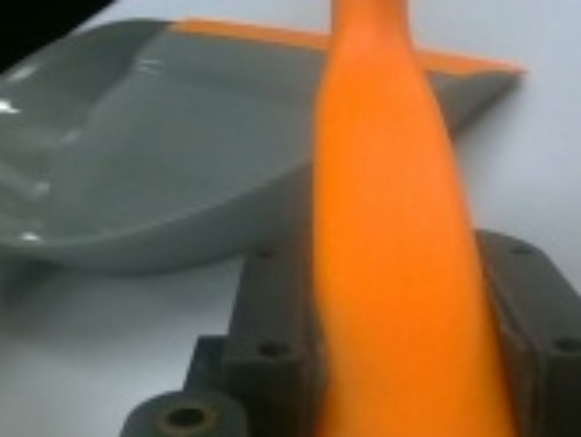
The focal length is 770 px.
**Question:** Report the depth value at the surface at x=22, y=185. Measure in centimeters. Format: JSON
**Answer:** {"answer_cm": 26.4}

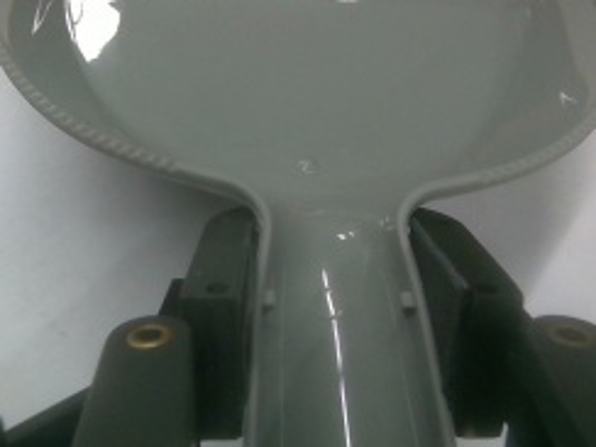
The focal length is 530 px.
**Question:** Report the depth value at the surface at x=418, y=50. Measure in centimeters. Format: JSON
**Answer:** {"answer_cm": 17.4}

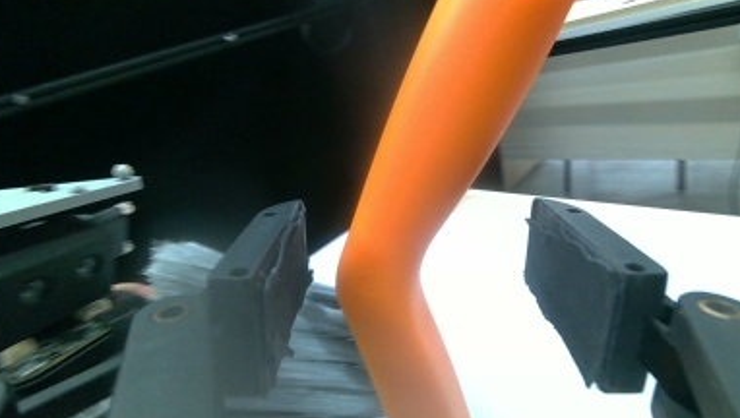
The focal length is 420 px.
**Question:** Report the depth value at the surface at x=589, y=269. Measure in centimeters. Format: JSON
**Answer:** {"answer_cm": 7.7}

